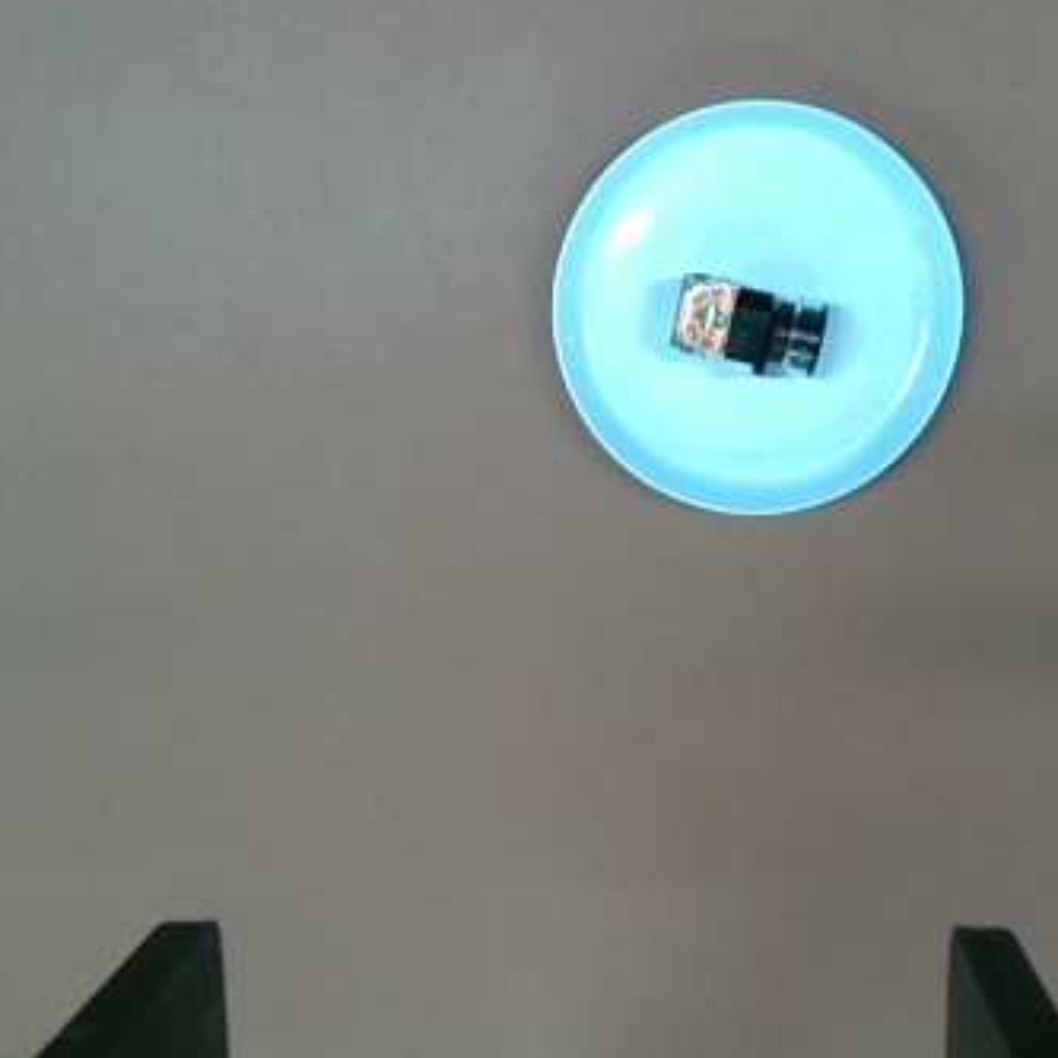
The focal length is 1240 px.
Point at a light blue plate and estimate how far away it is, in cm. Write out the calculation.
Pixel: (786, 198)
Endpoints: (757, 103), (757, 513)
Size in the image = 513 − 103 = 410 px
Real size ≈ 18.4 cm
Distance = focal length × real size / size in the image = 1240 × 18.4 / 410 = 55.6 cm
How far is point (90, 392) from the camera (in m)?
0.609
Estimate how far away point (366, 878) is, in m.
0.649
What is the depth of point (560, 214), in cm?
57.4
